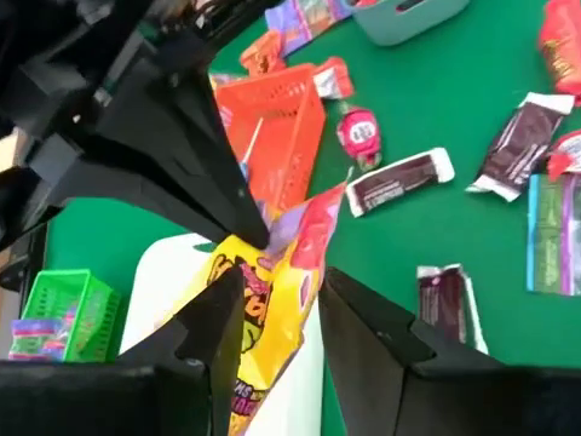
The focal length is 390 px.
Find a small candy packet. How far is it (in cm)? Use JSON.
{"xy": [523, 141], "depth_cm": 25.1}
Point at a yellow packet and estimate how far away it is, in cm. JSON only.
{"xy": [283, 268], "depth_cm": 13.4}
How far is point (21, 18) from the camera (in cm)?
11.2
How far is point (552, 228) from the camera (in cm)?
22.9
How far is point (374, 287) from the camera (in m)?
0.285
